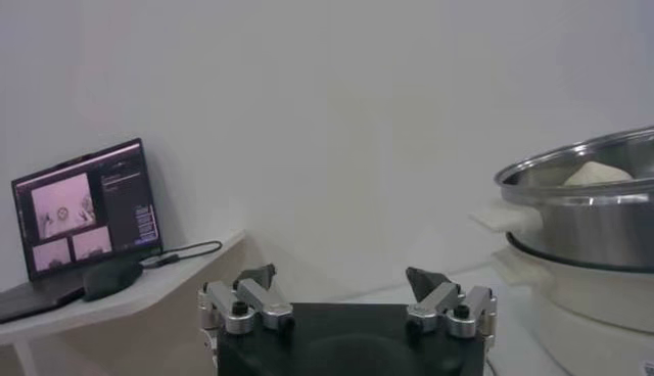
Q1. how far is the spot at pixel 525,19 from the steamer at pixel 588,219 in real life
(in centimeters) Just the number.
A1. 49.5

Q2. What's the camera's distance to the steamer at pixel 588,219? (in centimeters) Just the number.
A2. 27.7

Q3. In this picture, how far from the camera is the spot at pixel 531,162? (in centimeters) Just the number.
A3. 45.8

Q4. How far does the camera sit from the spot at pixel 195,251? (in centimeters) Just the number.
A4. 61.6

